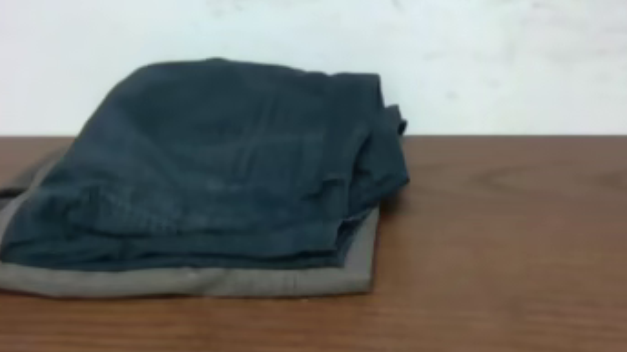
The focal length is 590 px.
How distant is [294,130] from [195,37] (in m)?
0.17

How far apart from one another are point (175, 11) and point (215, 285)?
30.6cm

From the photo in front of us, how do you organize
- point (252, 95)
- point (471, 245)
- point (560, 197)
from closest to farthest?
point (471, 245), point (560, 197), point (252, 95)

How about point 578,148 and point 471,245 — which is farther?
point 578,148

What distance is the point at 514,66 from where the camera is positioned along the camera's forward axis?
557mm

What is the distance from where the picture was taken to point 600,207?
1.484ft

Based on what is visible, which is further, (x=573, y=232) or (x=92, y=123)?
(x=92, y=123)

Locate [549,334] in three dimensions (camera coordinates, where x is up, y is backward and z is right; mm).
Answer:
(-95, -334, 142)

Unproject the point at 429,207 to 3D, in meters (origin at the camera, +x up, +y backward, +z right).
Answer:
(-0.025, -0.478, 0.095)

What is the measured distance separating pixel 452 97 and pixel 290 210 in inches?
9.44

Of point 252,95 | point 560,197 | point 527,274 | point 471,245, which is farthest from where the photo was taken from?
point 252,95

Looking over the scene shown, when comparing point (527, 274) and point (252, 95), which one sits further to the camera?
point (252, 95)

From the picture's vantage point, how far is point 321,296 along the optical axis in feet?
1.29

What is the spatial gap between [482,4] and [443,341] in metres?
0.33

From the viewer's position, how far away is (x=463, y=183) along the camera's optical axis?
0.51 metres

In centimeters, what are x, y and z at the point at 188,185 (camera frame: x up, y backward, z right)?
(-0.8, -46.5, -9.0)

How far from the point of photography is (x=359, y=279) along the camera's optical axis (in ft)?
1.24

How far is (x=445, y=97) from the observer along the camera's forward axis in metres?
0.58

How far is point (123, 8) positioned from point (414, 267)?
15.19 inches

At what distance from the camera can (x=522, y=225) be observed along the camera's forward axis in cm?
44.2

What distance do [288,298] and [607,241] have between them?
237 millimetres

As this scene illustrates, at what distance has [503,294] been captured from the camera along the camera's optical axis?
14.63 inches

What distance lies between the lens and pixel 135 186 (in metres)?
0.44
